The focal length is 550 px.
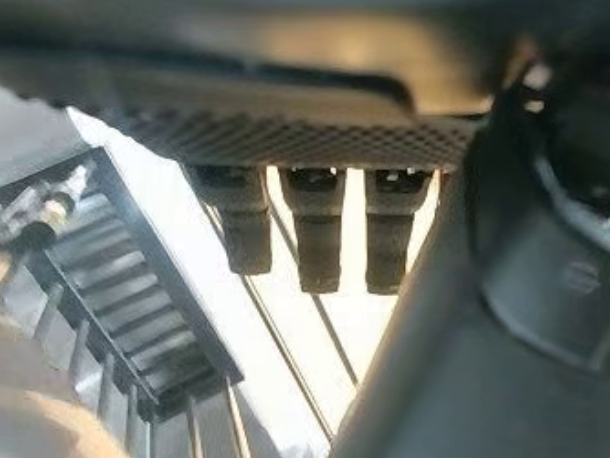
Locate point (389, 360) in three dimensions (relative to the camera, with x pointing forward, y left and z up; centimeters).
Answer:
(6.3, -1.0, -1.5)

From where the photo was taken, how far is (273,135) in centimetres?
7.8

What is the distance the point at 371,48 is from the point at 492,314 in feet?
0.092

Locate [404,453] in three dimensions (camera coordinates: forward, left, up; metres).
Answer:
(0.060, -0.011, -0.026)

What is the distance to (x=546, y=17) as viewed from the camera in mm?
50

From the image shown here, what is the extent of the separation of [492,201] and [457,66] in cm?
1.4

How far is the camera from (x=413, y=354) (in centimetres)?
5.9

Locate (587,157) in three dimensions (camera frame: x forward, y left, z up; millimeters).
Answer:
(53, -27, 7)

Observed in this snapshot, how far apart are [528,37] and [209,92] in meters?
0.033

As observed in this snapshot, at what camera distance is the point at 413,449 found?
5.9cm

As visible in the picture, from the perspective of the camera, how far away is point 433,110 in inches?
2.45

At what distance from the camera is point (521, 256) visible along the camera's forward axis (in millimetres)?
51

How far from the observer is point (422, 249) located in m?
0.063

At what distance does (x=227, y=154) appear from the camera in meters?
0.084

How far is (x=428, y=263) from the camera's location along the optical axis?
6.0 cm
